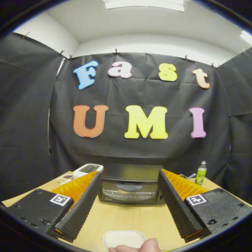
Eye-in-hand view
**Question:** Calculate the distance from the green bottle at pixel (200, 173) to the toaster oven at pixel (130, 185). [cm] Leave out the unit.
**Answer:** 46.2

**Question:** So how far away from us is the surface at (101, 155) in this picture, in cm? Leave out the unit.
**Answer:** 88.3

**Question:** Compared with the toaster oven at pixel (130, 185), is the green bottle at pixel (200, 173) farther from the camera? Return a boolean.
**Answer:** True

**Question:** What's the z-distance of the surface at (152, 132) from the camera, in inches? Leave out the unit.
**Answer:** 36.0

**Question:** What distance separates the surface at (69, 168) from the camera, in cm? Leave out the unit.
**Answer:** 90.3

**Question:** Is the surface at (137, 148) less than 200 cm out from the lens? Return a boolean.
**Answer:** True

